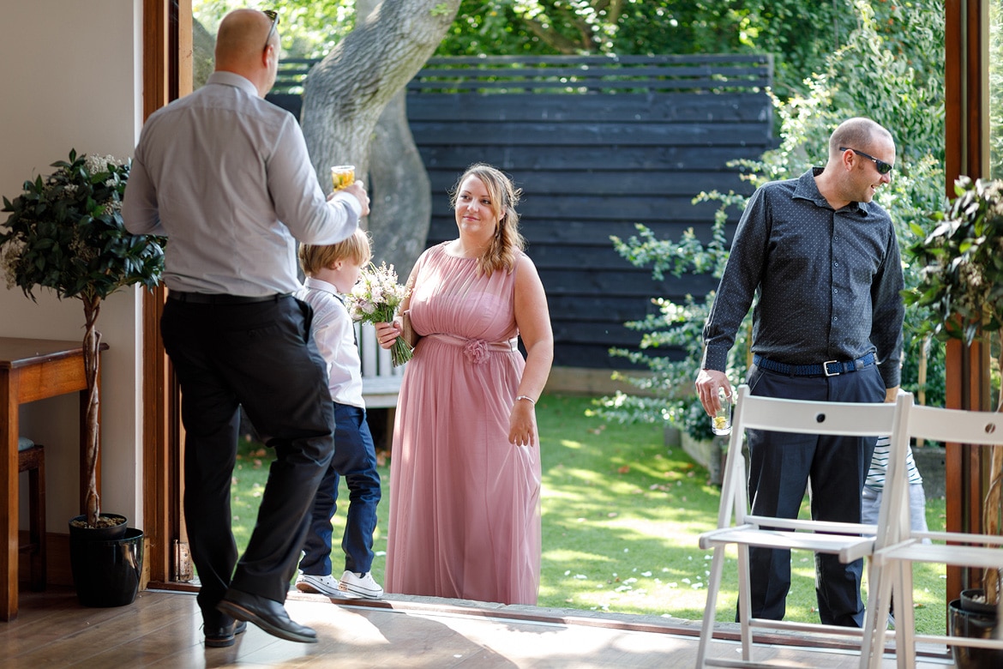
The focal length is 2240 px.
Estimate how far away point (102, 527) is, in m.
7.493
